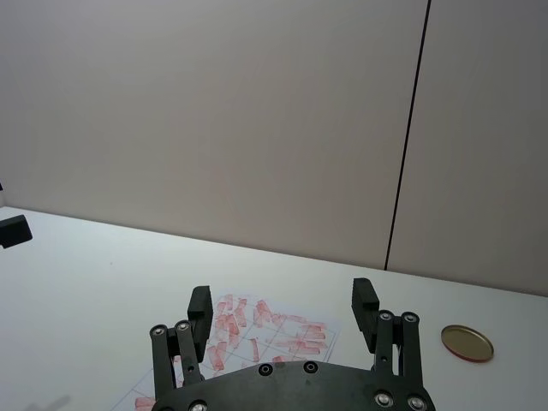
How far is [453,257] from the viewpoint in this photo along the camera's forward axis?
59.5 cm

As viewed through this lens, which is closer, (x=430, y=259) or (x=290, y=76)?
(x=290, y=76)

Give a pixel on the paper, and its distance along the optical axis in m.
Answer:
[266, 335], 0.484 m

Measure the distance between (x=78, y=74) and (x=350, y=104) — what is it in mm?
540

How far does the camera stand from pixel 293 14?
0.522m

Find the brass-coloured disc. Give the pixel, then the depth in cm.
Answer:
[467, 342], 47.1 cm

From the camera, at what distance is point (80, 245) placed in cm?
70.1

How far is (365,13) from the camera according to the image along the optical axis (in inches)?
19.51

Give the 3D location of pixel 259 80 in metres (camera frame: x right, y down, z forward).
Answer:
(-0.022, -0.213, 0.575)

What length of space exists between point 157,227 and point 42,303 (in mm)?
270

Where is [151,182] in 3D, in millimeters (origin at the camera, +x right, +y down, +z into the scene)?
(-260, -48, 720)

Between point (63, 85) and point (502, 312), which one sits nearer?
point (502, 312)

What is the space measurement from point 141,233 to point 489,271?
694 mm

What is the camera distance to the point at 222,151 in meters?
0.646

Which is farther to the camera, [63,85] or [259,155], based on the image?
[63,85]

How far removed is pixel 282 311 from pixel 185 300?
160 mm

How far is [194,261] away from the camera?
651 millimetres

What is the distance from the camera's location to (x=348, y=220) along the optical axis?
24.65 inches

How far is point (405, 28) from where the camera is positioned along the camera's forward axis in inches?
19.23
